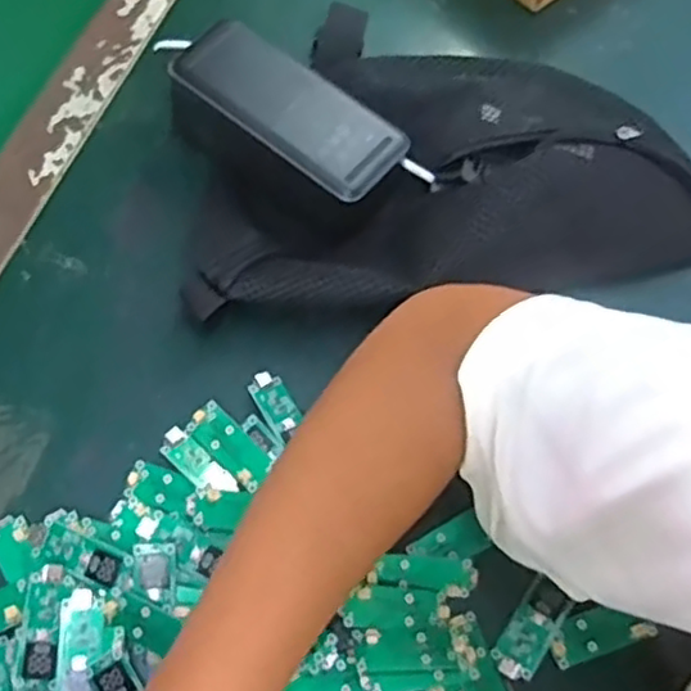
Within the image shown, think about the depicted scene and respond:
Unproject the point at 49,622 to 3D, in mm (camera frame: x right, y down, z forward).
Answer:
(-132, 122, 332)

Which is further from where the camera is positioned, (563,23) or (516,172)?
(563,23)

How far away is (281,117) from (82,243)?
0.129 metres

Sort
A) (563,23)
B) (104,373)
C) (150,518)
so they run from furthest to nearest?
(563,23)
(104,373)
(150,518)

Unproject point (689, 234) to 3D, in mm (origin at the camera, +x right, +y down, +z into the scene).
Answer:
(176, -58, 442)

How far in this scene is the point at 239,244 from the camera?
410mm

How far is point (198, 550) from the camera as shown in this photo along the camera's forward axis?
357 millimetres

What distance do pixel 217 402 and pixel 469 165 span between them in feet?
0.586

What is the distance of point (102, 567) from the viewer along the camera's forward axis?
0.345 m

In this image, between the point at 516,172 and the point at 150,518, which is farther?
the point at 516,172

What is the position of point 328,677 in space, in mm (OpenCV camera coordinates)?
(-10, 146, 346)

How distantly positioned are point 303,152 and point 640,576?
24.5 cm

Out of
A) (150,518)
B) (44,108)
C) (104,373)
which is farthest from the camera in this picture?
(44,108)

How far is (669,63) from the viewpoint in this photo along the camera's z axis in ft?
1.727

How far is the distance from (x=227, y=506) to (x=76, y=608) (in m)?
0.082

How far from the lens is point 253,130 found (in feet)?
1.331

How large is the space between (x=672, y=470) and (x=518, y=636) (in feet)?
0.481

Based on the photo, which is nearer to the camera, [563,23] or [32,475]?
[32,475]

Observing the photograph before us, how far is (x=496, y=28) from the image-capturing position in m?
0.526

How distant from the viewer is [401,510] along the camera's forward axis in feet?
1.044

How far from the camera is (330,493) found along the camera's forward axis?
12.44 inches

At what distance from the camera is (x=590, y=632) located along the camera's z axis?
372mm

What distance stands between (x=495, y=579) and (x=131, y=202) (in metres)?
0.275
